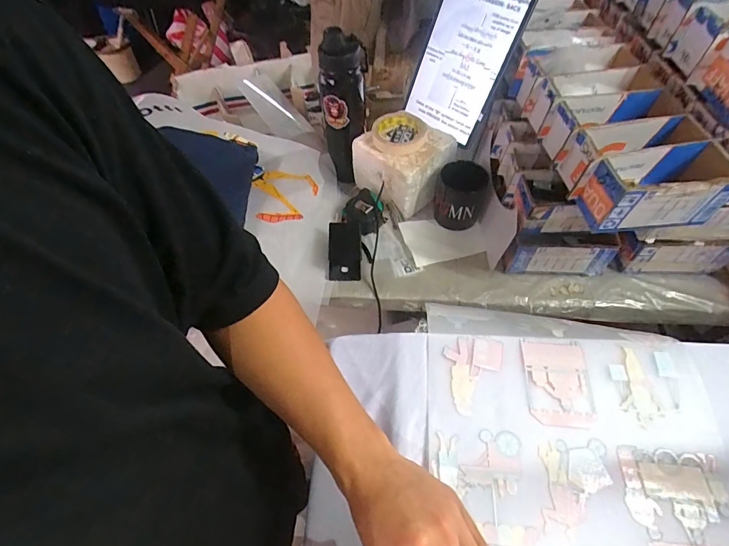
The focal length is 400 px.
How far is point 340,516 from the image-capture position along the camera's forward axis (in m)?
0.377

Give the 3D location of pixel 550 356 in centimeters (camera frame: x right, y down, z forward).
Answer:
(20.8, 9.3, 44.2)

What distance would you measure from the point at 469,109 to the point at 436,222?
7.94 inches

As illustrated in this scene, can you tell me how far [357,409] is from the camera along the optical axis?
357 mm

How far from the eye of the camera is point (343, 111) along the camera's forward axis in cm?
67.5

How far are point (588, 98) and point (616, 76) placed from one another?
0.101 m

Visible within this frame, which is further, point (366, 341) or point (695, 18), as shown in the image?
point (695, 18)

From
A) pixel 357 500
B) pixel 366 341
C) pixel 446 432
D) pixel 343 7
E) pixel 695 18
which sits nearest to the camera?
pixel 357 500

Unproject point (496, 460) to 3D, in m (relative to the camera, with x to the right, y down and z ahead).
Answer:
(0.129, 0.184, 0.386)

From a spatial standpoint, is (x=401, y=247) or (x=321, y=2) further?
(x=321, y=2)

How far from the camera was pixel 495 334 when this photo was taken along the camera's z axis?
1.526 feet

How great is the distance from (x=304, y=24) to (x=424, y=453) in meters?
2.404

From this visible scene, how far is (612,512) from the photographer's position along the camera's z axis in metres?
0.356

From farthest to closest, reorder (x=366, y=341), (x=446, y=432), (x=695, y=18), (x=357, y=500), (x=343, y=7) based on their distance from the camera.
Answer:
1. (x=343, y=7)
2. (x=695, y=18)
3. (x=366, y=341)
4. (x=446, y=432)
5. (x=357, y=500)

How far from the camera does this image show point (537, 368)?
17.12 inches

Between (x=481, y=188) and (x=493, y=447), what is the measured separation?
424 mm

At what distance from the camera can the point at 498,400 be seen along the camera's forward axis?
418mm

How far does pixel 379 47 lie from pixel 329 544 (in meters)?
1.260

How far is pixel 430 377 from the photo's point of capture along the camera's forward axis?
0.434 meters

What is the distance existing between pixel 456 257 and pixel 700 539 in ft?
1.489

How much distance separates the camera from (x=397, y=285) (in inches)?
26.04

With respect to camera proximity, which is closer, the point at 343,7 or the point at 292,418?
the point at 292,418

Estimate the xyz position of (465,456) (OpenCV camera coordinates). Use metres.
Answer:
(0.100, 0.181, 0.390)
